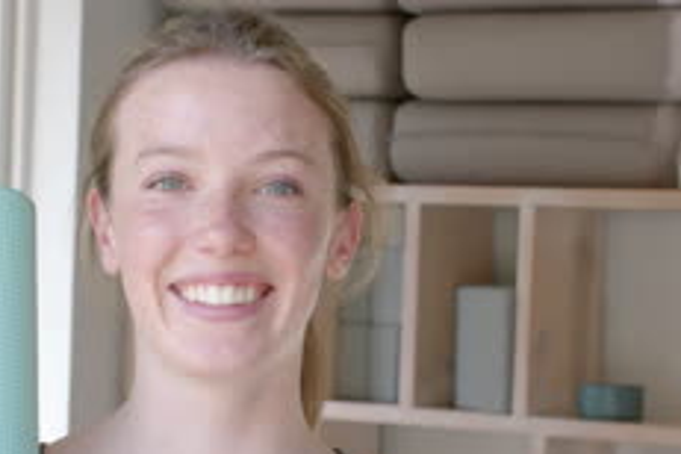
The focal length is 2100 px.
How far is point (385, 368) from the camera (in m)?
4.797
